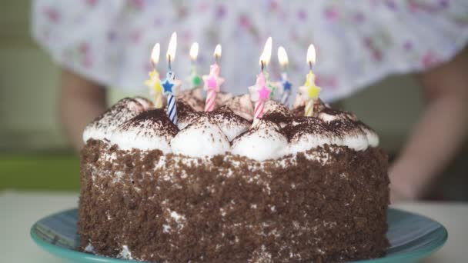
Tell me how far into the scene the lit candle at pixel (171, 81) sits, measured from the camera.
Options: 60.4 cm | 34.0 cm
60.4 cm
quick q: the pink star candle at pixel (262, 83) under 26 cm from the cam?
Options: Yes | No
No
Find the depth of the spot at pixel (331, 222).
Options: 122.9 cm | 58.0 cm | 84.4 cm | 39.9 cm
58.0 cm
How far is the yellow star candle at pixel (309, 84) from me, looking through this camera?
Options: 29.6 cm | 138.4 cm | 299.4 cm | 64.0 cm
64.0 cm
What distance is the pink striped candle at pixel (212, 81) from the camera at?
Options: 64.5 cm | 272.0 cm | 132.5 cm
64.5 cm
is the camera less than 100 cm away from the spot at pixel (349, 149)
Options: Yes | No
Yes
